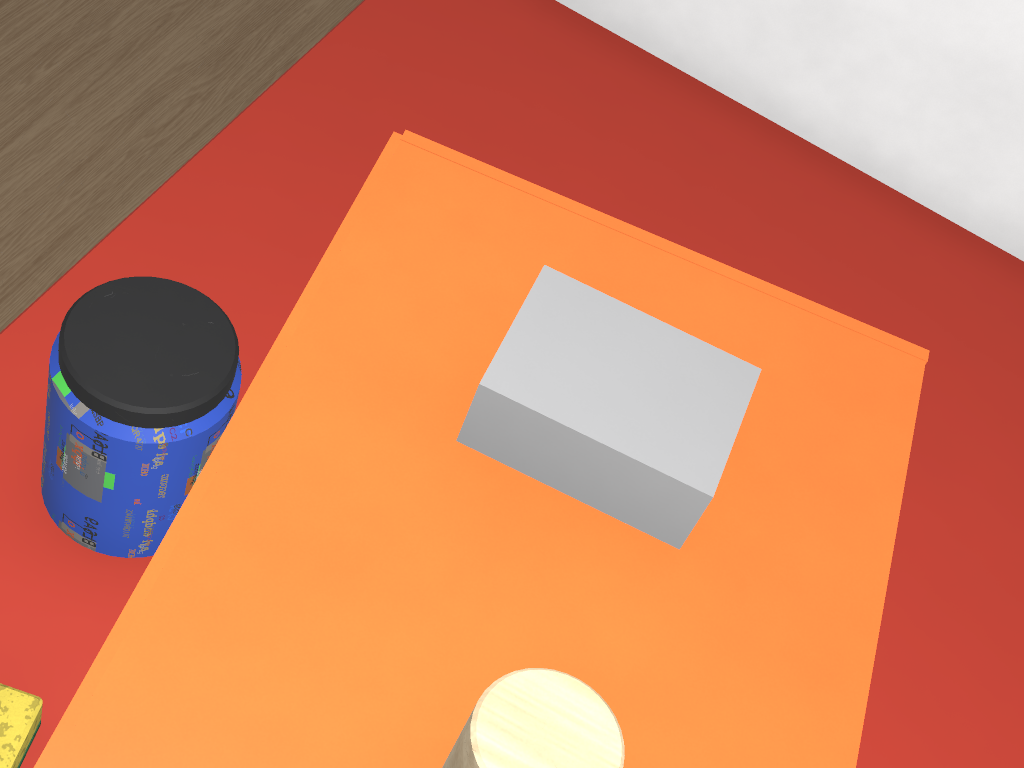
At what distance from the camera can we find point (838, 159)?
117.8 cm

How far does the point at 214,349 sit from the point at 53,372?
7.5 centimetres

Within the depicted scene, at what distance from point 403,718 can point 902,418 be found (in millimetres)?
218

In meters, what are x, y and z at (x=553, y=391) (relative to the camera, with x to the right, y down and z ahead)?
(0.012, 0.002, 0.483)

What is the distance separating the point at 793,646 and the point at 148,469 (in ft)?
1.235

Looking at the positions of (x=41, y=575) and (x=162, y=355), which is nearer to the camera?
(x=162, y=355)

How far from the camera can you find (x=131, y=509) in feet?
2.569

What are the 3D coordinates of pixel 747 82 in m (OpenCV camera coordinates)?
(0.172, -0.220, 1.173)

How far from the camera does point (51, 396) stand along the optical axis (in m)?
0.756

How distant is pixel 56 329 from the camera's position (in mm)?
900

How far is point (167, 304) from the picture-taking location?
76.8 cm

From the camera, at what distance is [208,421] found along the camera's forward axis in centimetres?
75.5

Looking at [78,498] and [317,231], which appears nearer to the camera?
[78,498]

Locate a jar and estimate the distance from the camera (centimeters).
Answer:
(134, 410), 72.8 centimeters

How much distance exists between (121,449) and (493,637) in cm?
33.8

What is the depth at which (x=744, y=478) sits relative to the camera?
0.521 m

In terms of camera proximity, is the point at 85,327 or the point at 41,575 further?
the point at 41,575

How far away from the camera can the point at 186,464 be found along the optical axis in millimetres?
767
